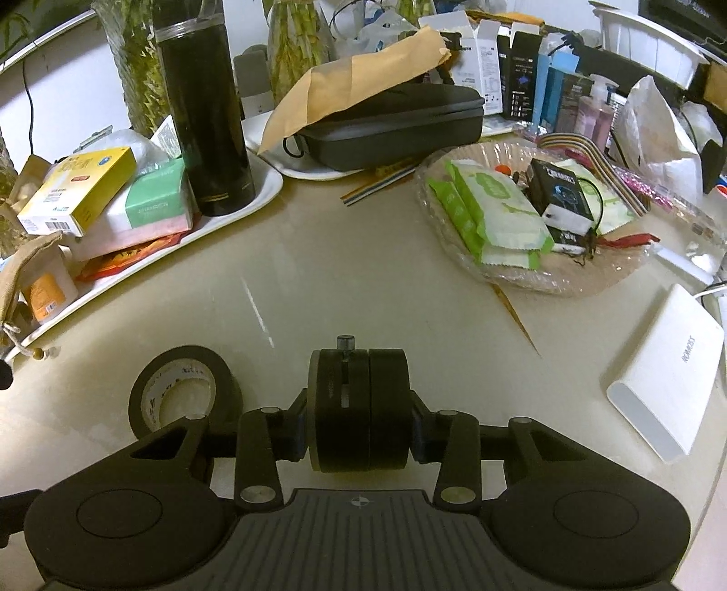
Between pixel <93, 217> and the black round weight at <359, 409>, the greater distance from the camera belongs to pixel <93, 217>.
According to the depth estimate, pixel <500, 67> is 39.5 centimeters from the camera.
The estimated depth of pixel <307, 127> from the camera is 29.1 centimeters.
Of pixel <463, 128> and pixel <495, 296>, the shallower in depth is pixel <495, 296>.
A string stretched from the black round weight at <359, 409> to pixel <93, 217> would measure 28.7 centimeters.
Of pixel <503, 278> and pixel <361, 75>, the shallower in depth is pixel <503, 278>.
